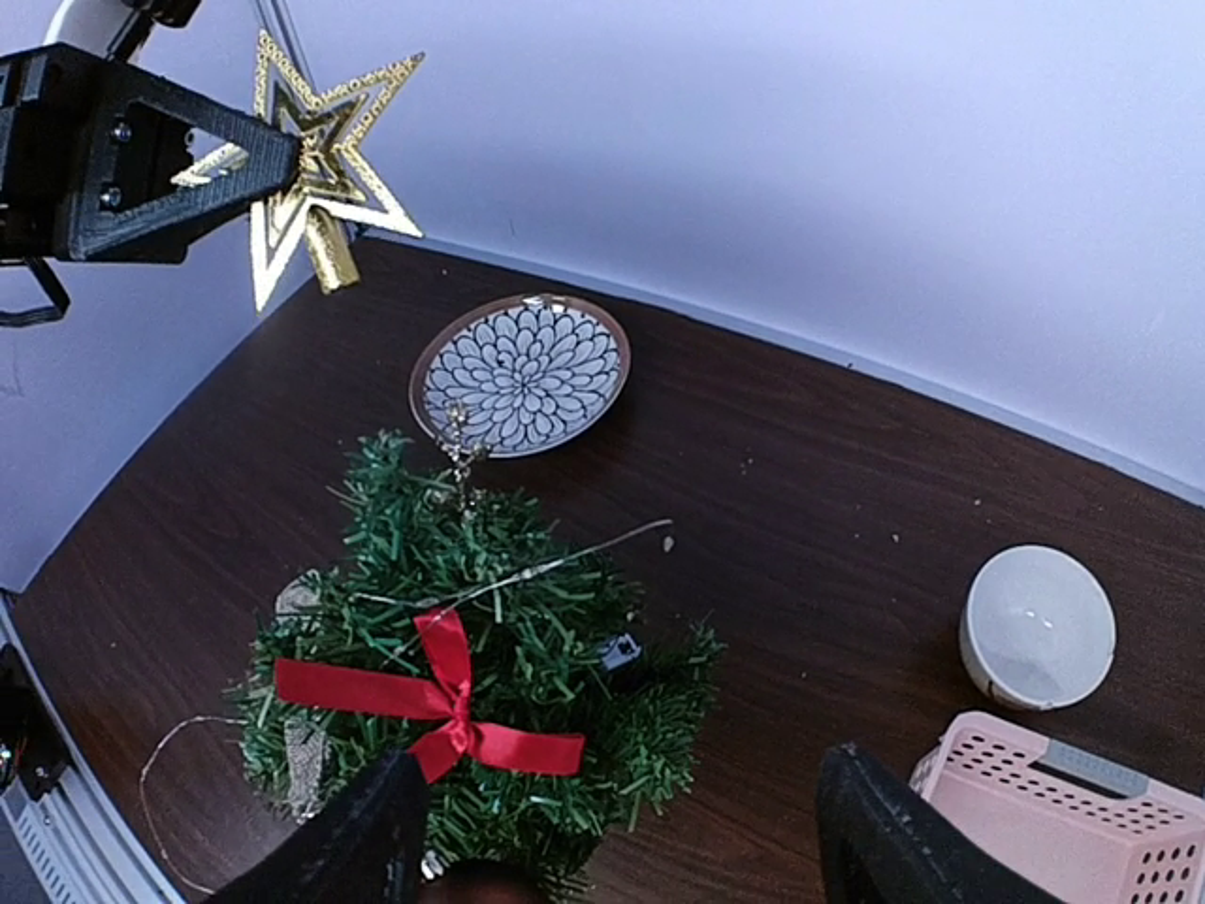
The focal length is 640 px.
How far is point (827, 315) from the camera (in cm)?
59.4
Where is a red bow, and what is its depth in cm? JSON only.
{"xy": [304, 682], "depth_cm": 15.3}
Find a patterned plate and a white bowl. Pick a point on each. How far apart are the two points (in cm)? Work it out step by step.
Patterned plate: at (533, 366), depth ≈ 61.1 cm
White bowl: at (1040, 629), depth ≈ 37.5 cm
Difference in the image plane ≈ 43.7 cm
Depth difference = 61.1 - 37.5 = 23.6 cm
Straight-line distance = √(difference in the image plane² + depth difference²) = √(43.7² + 23.6²) = 49.7 cm
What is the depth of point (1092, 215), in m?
0.371
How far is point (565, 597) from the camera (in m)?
0.200
